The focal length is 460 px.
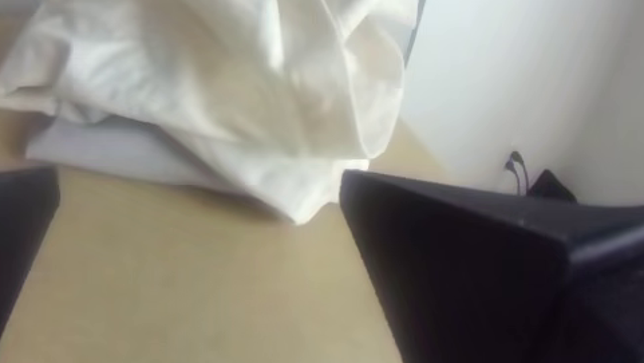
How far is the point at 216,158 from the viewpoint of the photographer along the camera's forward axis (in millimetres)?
262

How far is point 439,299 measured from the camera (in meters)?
0.080

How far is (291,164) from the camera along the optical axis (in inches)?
10.38

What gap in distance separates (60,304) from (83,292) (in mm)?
15

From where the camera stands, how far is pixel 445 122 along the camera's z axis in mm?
1080

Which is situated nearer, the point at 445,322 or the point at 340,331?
the point at 445,322

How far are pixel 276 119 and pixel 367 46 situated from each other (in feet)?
0.247

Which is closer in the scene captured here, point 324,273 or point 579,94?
point 324,273

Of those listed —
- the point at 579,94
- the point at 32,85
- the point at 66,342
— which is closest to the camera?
the point at 66,342

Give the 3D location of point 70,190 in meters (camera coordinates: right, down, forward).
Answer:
(-0.161, 0.012, 0.269)

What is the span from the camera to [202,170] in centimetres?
28.1

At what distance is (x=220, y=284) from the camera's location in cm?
25.4

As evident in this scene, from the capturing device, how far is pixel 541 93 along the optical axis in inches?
47.58

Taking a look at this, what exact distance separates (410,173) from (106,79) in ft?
0.778

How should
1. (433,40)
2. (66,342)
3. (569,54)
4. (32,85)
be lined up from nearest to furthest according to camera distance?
(66,342)
(32,85)
(433,40)
(569,54)

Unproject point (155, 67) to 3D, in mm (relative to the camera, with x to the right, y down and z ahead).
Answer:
(-96, -65, 249)

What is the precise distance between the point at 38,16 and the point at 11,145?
0.329ft

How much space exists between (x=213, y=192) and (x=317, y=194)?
0.075 m

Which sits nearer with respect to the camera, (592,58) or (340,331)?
(340,331)

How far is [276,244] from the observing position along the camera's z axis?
0.286 m

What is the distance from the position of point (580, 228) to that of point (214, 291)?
8.68 inches

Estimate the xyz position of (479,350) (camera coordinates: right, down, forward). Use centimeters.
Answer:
(2.7, 2.9, 7.1)

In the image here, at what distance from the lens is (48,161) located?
27.4 cm
